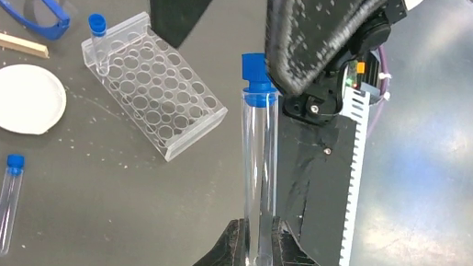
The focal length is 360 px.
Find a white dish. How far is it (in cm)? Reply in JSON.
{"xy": [23, 96], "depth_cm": 32.4}
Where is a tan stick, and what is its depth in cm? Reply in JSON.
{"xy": [25, 47], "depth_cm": 34.0}
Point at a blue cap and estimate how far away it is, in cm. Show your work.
Position in the image: (253, 61)
Edges: (256, 54), (262, 107)
Apparent span = sqrt((262 - 256)**2 + (107 - 54)**2) = 53 px
Physical span ~ 1.7 cm
Depth = focal length * physical span / apparent span = 360 * 1.7 / 53 = 11.5 cm
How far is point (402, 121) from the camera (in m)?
0.497
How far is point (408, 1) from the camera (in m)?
0.339
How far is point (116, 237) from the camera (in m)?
0.337
